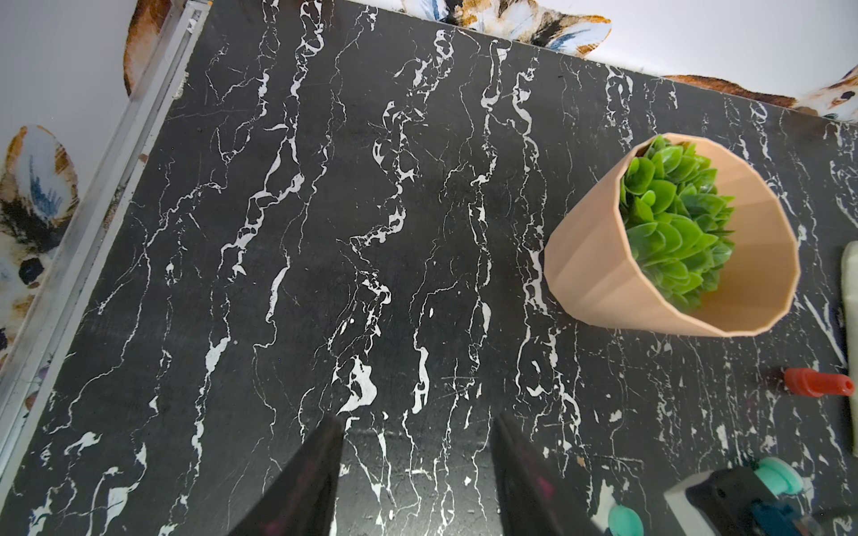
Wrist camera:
(1) Is the potted plant at (618, 280) inside a full-height crop that spans from the image's right edge to the gripper?
Solution: yes
(2) Does a leftward nudge carry the green plant at (675, 211) toward the centre or away from the centre of the image?
Solution: toward the centre
